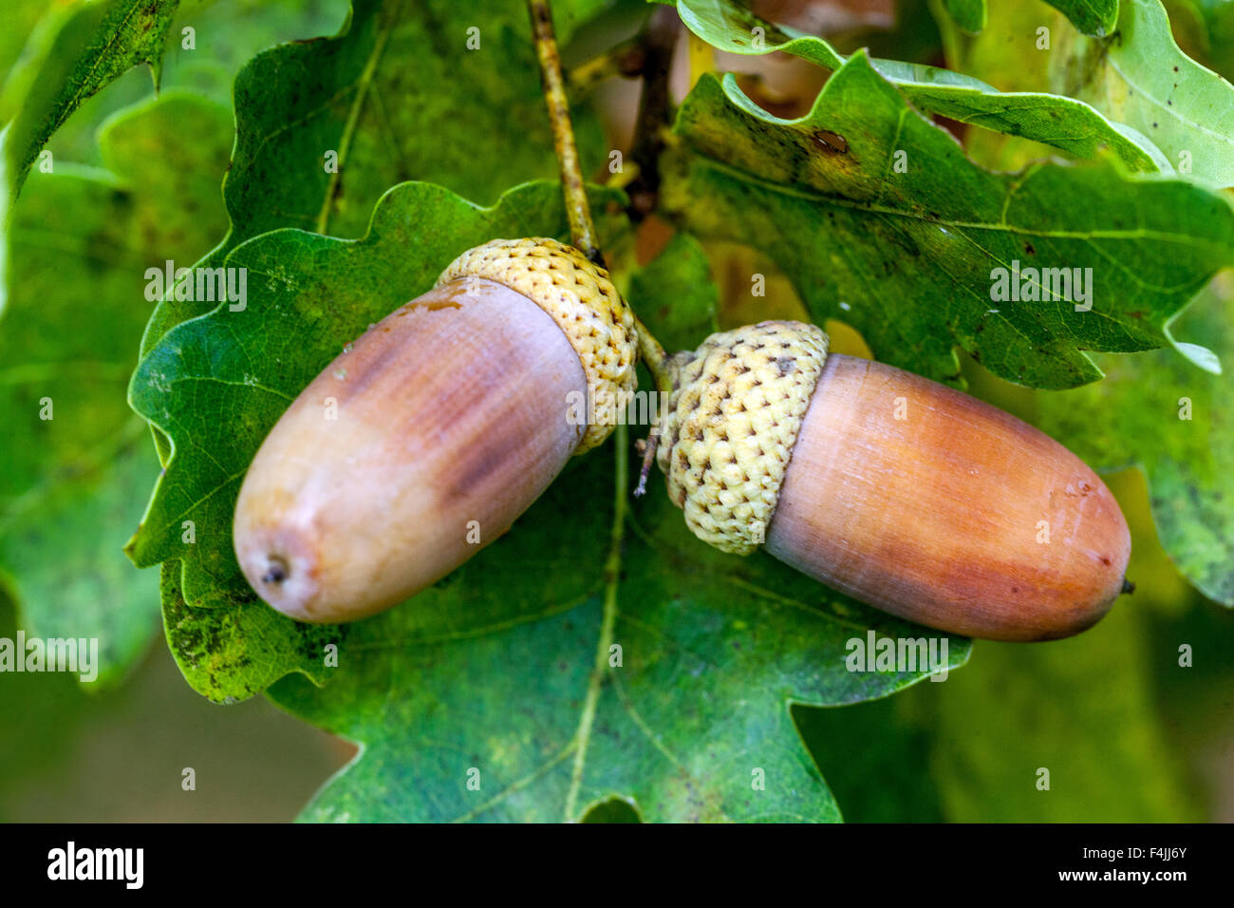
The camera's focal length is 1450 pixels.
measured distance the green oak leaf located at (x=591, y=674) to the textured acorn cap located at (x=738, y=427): 1 inch
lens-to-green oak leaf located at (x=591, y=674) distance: 4 inches
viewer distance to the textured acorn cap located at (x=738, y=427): 4 inches
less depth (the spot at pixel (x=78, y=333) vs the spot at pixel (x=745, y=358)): the spot at pixel (x=745, y=358)
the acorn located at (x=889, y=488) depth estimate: 4 inches
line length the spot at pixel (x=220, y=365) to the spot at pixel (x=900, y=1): 3 inches
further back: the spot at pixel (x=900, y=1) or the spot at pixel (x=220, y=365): the spot at pixel (x=900, y=1)
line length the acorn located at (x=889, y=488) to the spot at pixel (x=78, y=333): 3 inches
